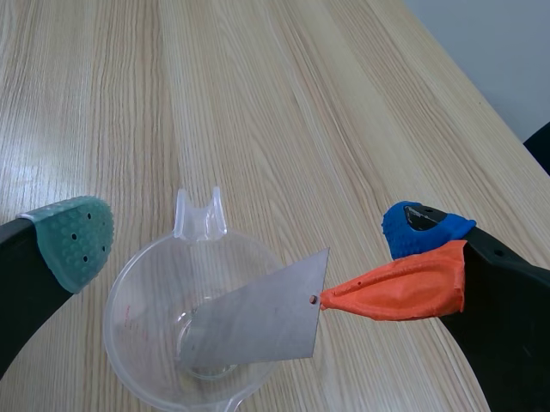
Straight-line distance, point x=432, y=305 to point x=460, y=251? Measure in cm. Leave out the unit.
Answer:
1.5
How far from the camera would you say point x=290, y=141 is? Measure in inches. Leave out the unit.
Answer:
14.2
